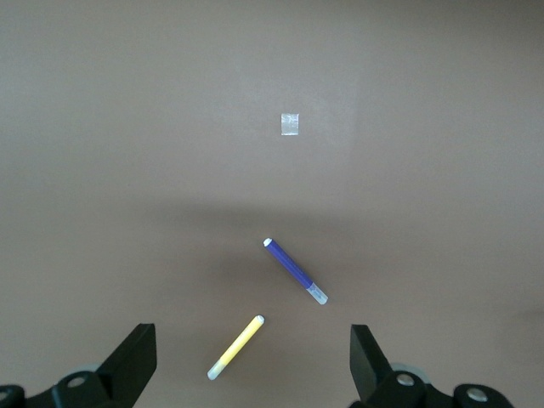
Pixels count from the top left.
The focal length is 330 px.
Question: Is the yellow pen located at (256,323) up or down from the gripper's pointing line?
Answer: down

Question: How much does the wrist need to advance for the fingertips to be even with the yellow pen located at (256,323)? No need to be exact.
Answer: 0.33 metres

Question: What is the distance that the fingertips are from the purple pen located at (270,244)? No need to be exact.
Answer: 0.32 metres

